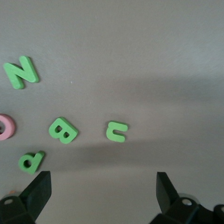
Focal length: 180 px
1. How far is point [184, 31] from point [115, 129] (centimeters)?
Roughly 14.1 centimeters in a straight line.
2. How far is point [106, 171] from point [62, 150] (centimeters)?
Roughly 6.4 centimeters in a straight line.
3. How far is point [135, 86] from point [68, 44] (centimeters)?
Roughly 9.3 centimeters in a straight line.
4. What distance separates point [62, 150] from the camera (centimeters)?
Around 23.5 centimeters.
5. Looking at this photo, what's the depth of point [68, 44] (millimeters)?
The camera is 210 millimeters from point [68, 44].
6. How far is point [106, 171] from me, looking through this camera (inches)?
That's 9.4 inches.
